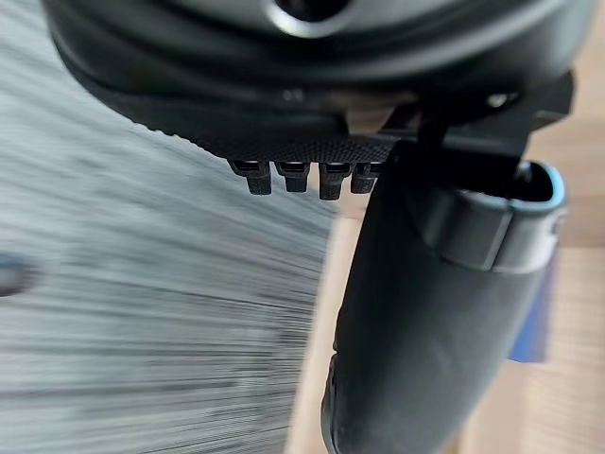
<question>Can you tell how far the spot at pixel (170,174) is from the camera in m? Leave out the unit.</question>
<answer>0.595</answer>
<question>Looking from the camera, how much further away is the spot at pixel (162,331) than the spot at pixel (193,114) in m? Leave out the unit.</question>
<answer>0.535</answer>
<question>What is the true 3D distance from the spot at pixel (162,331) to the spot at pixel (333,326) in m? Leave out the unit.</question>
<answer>0.450</answer>
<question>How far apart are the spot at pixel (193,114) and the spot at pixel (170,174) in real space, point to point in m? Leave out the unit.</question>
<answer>0.621</answer>
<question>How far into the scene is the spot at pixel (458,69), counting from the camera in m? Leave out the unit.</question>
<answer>0.042</answer>
